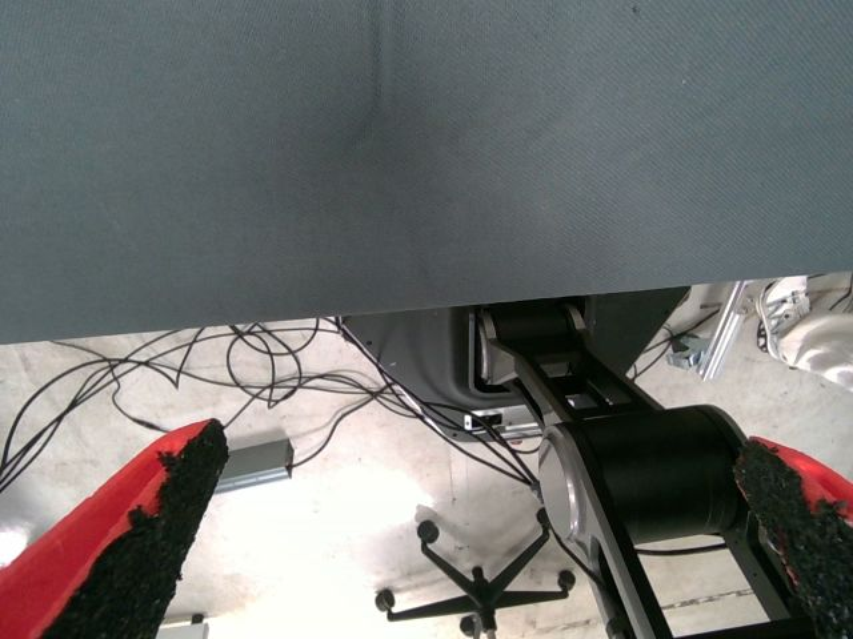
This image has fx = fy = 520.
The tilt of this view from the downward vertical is 32°.
